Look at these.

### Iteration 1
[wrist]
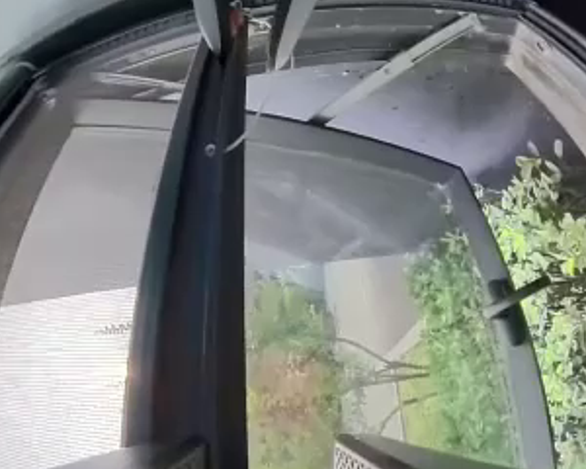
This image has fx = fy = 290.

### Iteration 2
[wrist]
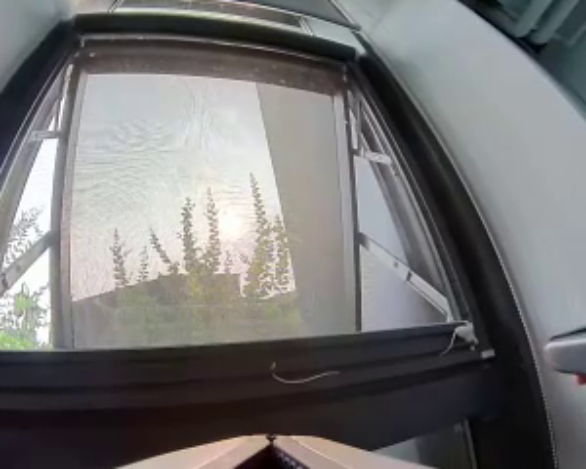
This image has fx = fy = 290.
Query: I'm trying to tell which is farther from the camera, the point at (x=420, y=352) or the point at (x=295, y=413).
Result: point at (x=420, y=352)
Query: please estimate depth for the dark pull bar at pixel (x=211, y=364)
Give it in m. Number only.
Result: 0.257
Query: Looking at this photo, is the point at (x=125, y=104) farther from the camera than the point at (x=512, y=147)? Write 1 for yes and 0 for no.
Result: 1
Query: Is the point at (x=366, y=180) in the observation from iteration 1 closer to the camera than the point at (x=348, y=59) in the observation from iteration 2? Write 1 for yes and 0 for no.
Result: 1
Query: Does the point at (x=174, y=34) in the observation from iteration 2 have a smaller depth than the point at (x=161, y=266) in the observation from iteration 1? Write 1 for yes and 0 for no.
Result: 0
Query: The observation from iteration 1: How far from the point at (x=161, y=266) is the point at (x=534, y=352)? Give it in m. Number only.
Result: 0.556
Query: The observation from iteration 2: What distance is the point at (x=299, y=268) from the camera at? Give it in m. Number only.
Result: 0.701
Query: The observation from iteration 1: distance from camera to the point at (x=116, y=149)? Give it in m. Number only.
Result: 0.426
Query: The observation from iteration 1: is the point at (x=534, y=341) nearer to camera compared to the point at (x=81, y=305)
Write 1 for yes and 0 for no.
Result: 0
